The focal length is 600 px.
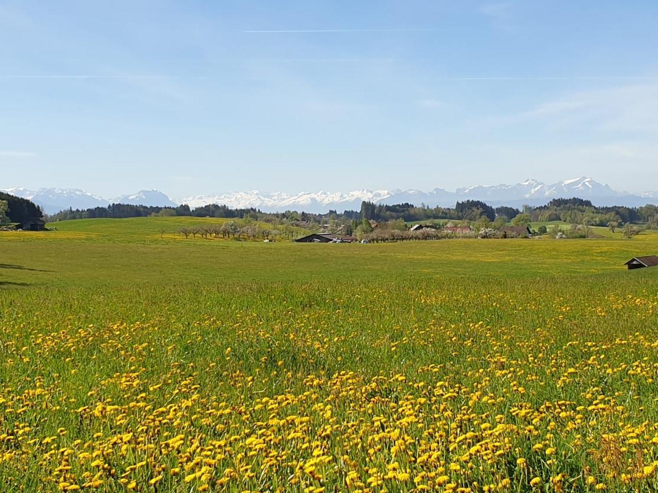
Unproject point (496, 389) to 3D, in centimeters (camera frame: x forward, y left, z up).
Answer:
(793, -226, -193)

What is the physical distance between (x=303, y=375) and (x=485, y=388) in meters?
2.94

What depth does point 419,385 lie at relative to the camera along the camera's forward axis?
8187 mm

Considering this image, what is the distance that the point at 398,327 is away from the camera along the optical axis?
1396 cm

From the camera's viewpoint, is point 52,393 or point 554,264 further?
point 554,264

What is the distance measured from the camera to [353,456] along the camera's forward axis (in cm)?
558

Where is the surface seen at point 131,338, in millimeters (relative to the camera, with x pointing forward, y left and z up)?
(12792, 4191, -1961)

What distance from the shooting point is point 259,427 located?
672cm

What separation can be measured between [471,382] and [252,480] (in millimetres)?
4411

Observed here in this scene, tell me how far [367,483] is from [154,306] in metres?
14.9

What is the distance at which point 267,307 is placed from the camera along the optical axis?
733 inches

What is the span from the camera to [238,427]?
262 inches

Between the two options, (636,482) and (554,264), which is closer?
(636,482)

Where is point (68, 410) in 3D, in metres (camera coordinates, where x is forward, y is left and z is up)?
(7.69, 3.34, -2.11)

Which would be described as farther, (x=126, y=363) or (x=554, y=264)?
(x=554, y=264)

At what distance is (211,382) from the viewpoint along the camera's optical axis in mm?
9045

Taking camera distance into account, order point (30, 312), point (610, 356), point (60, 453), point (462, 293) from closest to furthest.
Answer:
point (60, 453) < point (610, 356) < point (30, 312) < point (462, 293)

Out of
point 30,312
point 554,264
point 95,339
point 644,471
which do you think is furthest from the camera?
point 554,264

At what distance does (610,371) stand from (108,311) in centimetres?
1373

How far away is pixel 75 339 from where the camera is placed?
1251 cm

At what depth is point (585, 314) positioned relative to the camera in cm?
1594

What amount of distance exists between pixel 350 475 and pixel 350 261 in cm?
7231

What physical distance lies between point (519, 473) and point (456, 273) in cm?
5603
